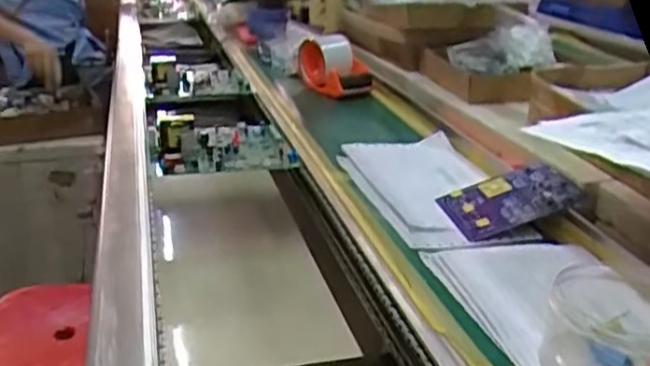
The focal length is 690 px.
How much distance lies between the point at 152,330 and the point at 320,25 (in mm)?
1036

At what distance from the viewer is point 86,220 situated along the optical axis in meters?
1.777

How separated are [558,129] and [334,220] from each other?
0.241 metres

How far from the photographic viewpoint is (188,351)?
859 mm

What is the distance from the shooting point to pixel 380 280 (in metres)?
0.584

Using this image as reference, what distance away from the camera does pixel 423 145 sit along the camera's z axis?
0.865m

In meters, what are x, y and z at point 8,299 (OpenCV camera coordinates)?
(-0.485, 0.178, 1.058)

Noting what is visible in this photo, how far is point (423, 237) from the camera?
0.633m

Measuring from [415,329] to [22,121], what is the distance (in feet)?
4.872

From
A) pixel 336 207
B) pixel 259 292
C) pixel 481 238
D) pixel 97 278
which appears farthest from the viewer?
pixel 259 292

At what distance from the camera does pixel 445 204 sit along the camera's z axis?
71.2 centimetres

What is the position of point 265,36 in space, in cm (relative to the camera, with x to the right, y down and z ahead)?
(-11.4, -28.2, 133.2)

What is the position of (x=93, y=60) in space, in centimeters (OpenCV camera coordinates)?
(-69.6, -37.0, 207.8)

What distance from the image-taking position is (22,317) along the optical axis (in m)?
1.054

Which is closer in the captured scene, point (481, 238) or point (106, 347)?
point (106, 347)

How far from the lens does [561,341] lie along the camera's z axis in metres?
0.484

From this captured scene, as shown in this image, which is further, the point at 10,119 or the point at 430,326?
the point at 10,119

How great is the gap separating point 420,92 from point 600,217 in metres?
0.394

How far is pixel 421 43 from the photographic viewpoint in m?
1.063

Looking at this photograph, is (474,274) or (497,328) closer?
(497,328)

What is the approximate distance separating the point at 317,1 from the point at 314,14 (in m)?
0.036

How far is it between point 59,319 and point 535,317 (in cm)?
78.2

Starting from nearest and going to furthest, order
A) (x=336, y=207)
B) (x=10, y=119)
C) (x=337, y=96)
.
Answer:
(x=336, y=207)
(x=337, y=96)
(x=10, y=119)
